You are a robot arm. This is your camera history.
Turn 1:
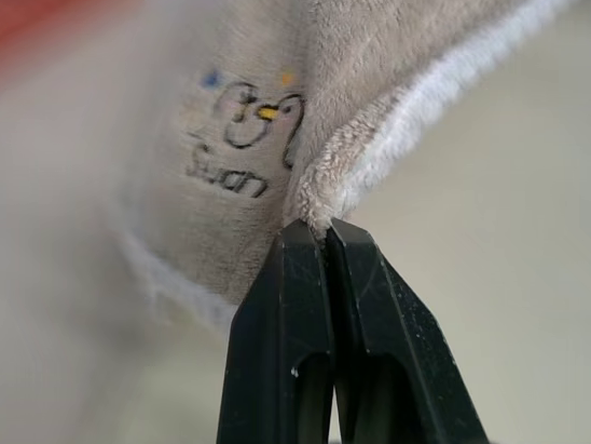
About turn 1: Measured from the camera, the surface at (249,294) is 7cm away.
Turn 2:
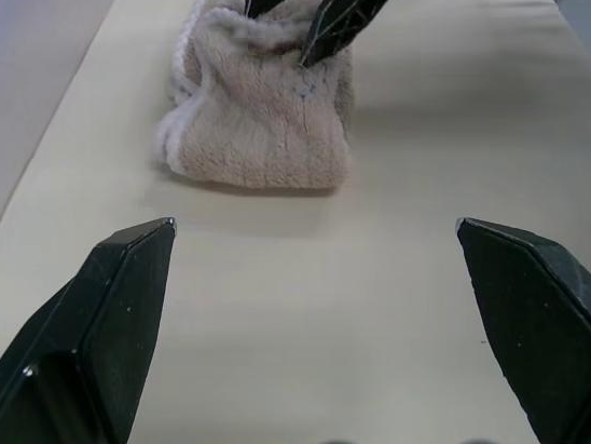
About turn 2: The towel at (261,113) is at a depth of 23cm.
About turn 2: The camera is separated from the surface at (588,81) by 28cm.
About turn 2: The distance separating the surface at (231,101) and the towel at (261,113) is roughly 2cm.
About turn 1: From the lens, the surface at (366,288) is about 7cm away.
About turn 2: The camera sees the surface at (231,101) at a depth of 24cm.
